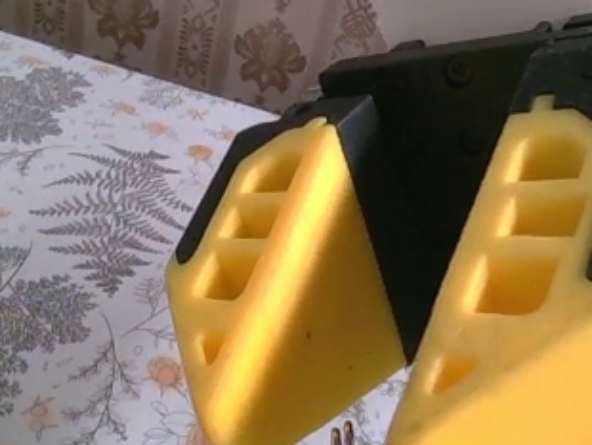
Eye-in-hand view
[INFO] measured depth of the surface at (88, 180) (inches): 20.6
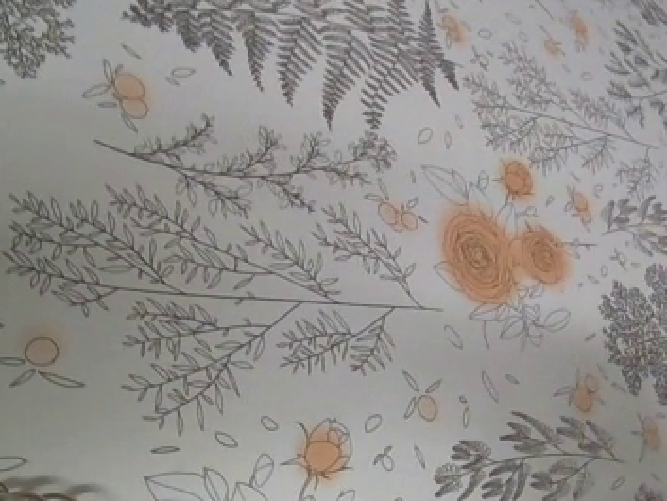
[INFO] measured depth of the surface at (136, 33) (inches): 10.2
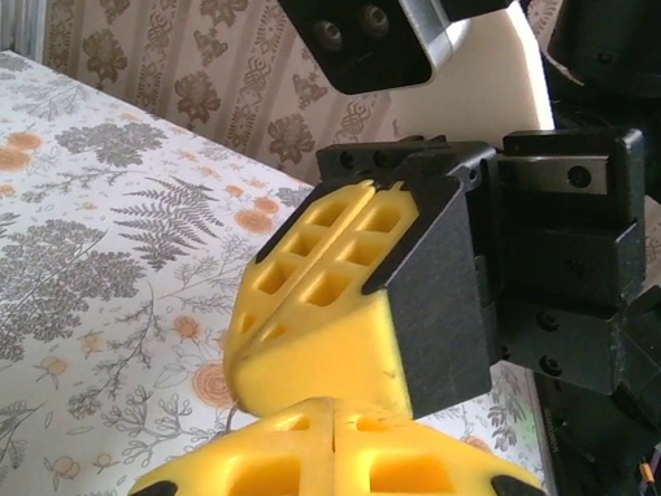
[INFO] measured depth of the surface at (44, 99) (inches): 22.5
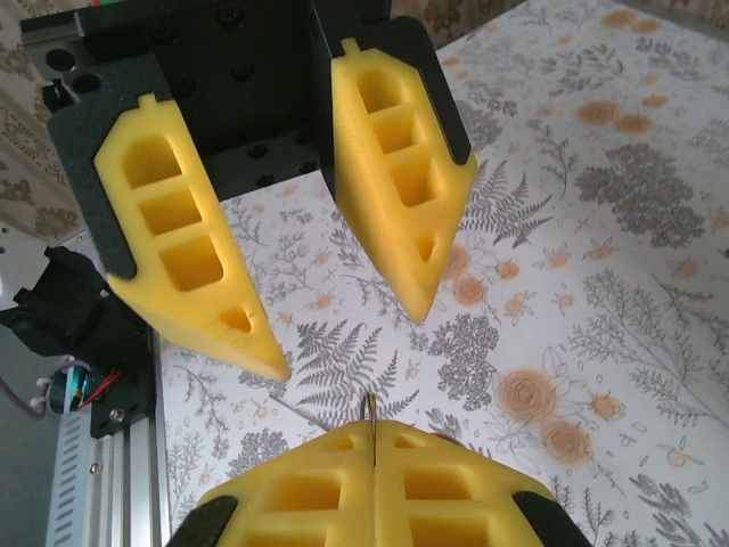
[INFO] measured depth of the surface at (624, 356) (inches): 12.9
